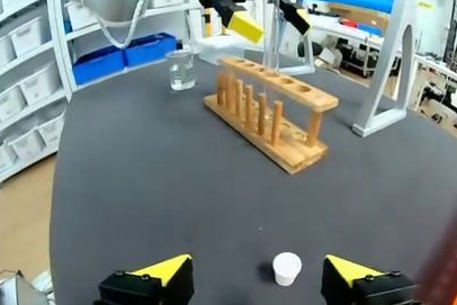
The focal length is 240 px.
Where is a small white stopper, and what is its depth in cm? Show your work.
Location: (287, 267)
Opposite edges: (272, 269), (301, 269)
Size in the image = 301 − 272 = 29 px
True size ≈ 2.1 cm
Distance from the camera = focal length × true size / size in the image = 240 × 2.1 / 29 = 17.4 cm
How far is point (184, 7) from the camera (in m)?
1.443
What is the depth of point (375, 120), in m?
0.372
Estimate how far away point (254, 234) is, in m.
0.222
